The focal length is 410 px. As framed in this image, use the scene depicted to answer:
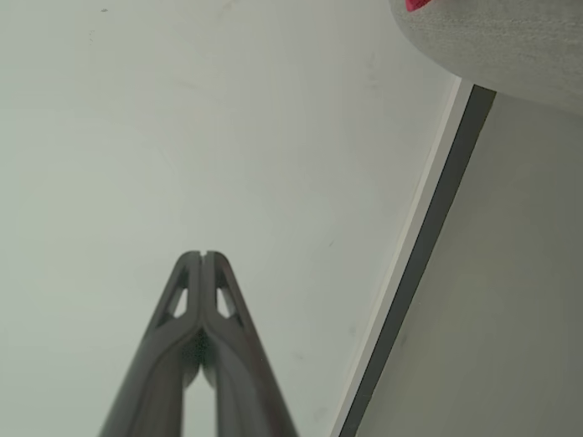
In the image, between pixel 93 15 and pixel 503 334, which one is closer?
pixel 93 15

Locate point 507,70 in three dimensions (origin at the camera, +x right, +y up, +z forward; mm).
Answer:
(134, 93, 291)

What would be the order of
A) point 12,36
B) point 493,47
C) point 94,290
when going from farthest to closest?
point 94,290, point 12,36, point 493,47

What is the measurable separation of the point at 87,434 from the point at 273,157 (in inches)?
29.24

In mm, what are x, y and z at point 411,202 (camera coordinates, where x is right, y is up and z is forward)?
(199, 27, 752)

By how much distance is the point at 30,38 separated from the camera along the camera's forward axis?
1.645ft

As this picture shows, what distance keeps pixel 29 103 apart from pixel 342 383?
807mm

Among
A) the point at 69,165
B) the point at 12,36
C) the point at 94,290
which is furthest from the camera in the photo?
the point at 94,290

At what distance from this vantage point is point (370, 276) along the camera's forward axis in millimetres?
800

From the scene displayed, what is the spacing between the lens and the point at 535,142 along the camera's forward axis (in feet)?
2.11

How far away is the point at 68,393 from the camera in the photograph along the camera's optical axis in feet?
2.52

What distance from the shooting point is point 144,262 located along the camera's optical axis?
2.235 ft

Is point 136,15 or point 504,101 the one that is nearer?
point 136,15

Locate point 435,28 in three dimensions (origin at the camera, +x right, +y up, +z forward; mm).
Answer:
(100, 134, 318)

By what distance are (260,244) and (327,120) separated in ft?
0.76

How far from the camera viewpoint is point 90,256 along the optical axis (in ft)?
2.14

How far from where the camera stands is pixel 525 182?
651 millimetres

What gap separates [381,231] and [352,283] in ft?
0.37

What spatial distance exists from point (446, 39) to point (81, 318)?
2.302 ft

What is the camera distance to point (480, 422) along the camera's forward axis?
0.67m

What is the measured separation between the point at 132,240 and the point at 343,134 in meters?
0.38

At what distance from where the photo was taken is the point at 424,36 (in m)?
0.34

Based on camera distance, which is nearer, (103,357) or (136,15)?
(136,15)
